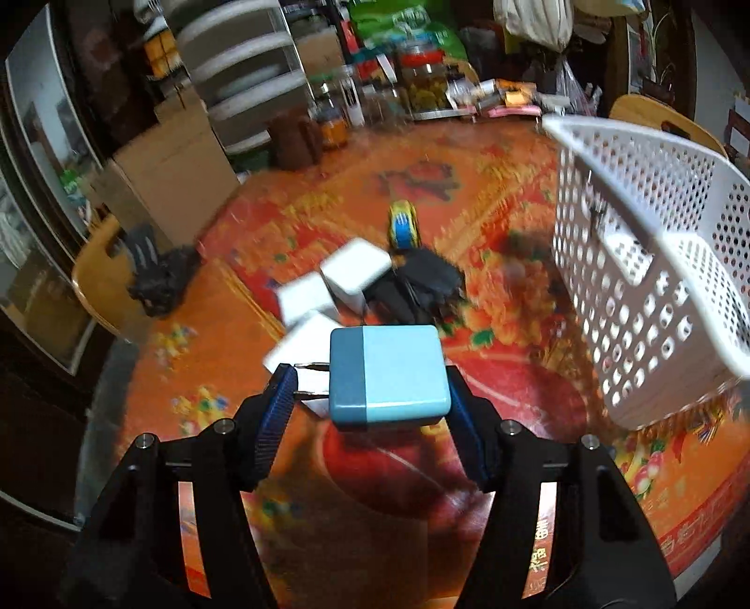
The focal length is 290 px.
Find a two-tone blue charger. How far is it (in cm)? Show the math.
Pixel: (386, 375)
Opposite edges: (329, 377), (446, 373)
Apparent size = √((446 − 329)² + (377 − 373)²) = 117 px
Actual size ≈ 4.6 cm
Depth = focal length × actual size / apparent size = 290 × 4.6 / 117 = 11.4 cm
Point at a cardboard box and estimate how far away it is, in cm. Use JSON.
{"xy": [164, 178], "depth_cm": 35.6}
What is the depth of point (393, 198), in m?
0.372
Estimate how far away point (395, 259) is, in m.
0.297
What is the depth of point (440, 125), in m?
0.535
